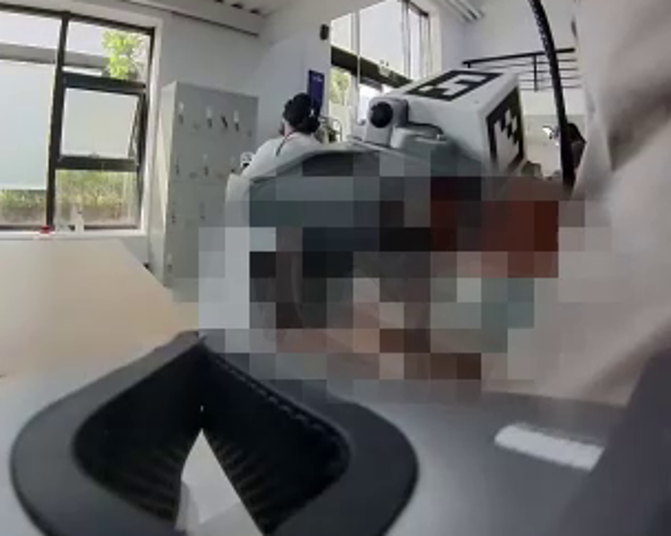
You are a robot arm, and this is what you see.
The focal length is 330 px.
Q: The spot at pixel x=124, y=181 is less than 2 metres from camera, true? Yes or no?
A: No.
Q: The spot at pixel x=155, y=173 is less than 4.3 metres from camera, true? Yes or no?
A: Yes.
Q: The spot at pixel x=5, y=153 is less than 1.1 metres from camera, true? Yes or no?
A: No.
Q: The spot at pixel x=296, y=84 is less than 1.8 metres from camera, true? Yes or no?
A: No.
